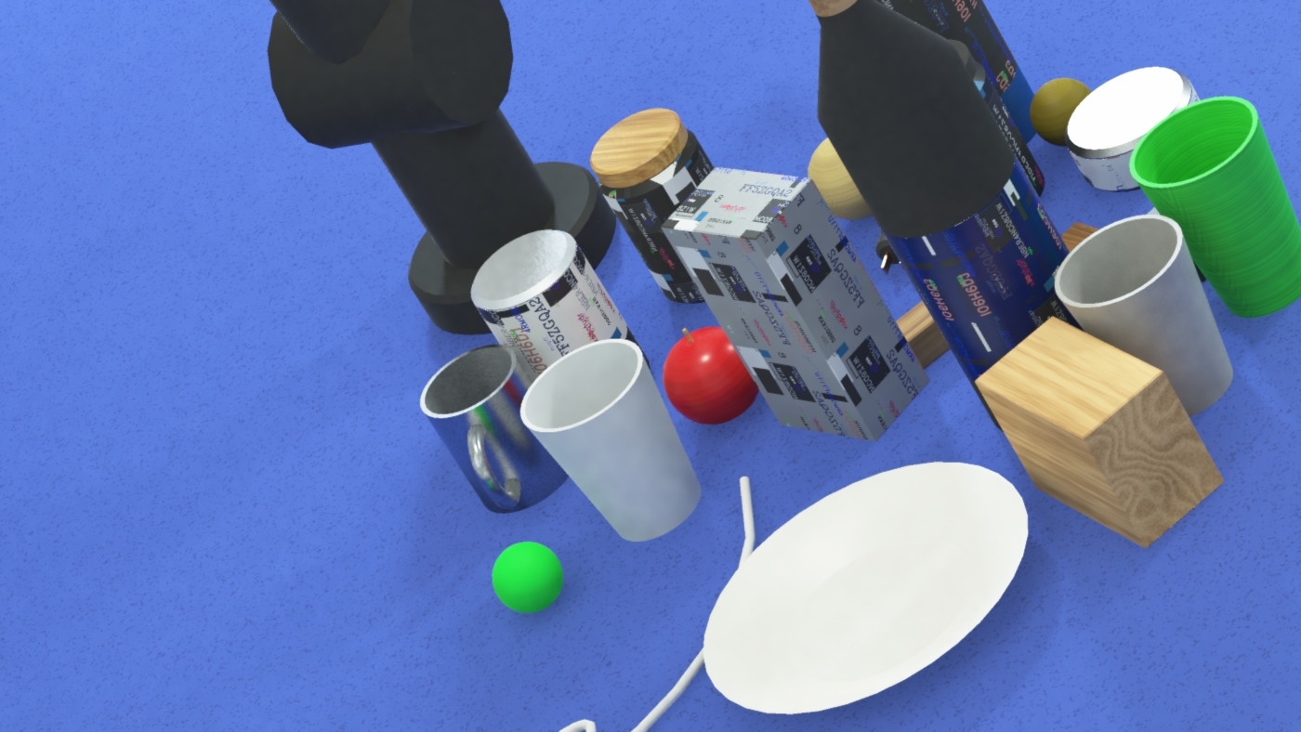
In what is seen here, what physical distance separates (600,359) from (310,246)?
1.757 ft

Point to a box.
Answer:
(795,303)

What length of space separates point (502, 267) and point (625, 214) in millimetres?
92

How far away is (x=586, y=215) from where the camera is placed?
11.677 feet

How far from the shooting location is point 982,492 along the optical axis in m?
3.123

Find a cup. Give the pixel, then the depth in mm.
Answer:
[1225, 202], 3103 mm

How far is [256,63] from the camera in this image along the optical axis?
13.253 ft

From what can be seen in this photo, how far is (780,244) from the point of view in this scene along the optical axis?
318.2 cm

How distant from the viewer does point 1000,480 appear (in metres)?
3.114

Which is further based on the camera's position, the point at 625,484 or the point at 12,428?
the point at 12,428

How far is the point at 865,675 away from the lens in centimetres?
306.5

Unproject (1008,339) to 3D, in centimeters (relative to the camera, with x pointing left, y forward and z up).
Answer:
(-20.6, 313.4, 1.5)

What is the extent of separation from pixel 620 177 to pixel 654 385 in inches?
8.09

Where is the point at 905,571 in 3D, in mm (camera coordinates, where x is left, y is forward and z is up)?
(-146, 3125, -118)

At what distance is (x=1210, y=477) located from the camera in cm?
304.4

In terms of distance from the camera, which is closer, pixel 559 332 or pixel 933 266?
pixel 933 266

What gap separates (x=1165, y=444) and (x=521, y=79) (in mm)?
915

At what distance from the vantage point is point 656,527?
3.279 m

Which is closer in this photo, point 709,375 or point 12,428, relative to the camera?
point 709,375
